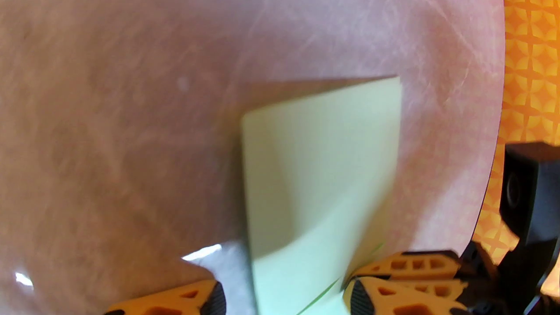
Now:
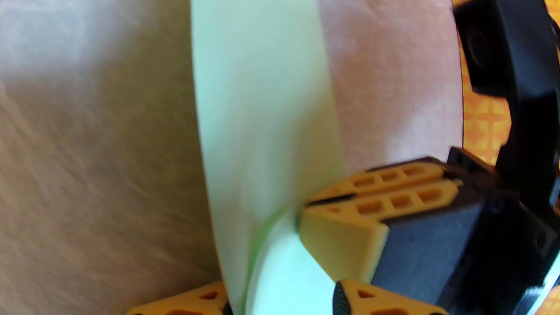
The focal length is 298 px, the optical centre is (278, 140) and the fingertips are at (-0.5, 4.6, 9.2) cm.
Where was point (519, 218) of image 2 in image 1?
out of view
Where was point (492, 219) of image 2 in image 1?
out of view
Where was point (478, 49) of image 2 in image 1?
[513, 191]
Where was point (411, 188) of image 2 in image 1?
[430, 281]
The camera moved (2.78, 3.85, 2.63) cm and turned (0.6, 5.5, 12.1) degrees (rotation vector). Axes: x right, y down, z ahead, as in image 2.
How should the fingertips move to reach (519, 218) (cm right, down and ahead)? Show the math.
Same point in image 1: out of view, so can't triangulate
Depth ~ 7.9 cm
Right of the camera ~ 9.3 cm
Down from the camera ~ 3.0 cm
From the fingertips = (right, down, depth) - fingertips = (9.3, 3.0, 7.9) - (-0.5, 4.6, 9.2) = (9.8, -1.6, -1.3) cm
Would closing now pinch that exact spot? no
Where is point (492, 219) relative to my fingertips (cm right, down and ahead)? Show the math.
Same point in image 1: out of view, so can't triangulate
Depth ~ 8.7 cm
Right of the camera ~ 8.3 cm
Down from the camera ~ 3.0 cm
From the fingertips = (right, down, depth) - fingertips = (8.3, 3.0, 8.7) - (-0.5, 4.6, 9.2) = (8.8, -1.6, -0.5) cm
Would closing now pinch that exact spot? no
